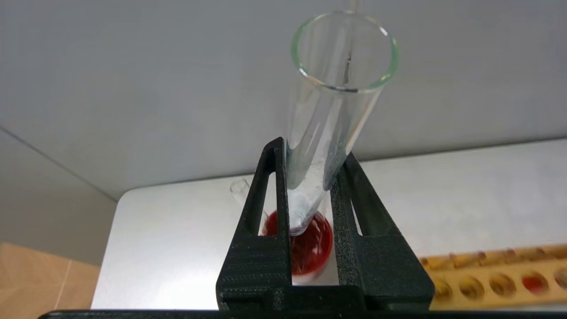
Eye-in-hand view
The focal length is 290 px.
**Question:** So is the dark red cup at (x=312, y=252) further from the camera than 0.7 metres, would you say? (Y/N)
**Answer:** N.

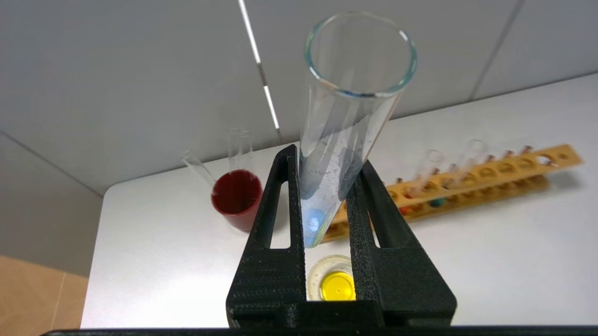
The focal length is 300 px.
**Question:** So is pixel (x=388, y=161) further from the camera than 1 metre, would you say? (Y/N)
**Answer:** N.

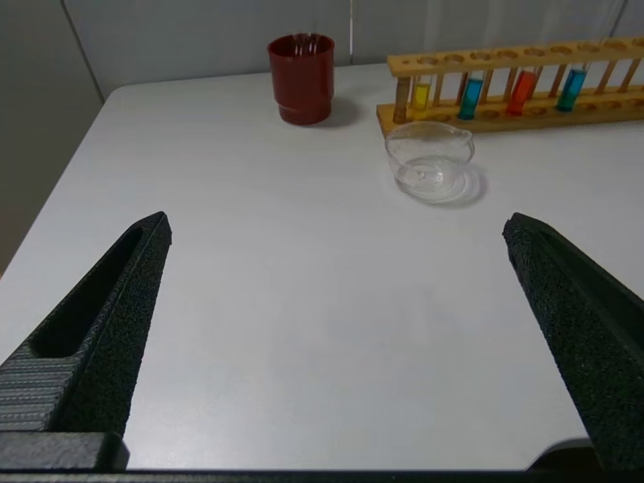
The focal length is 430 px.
**Question:** So is pixel (x=523, y=349) further from the camera than 0.25 metres, would you say? (Y/N)
**Answer:** Y.

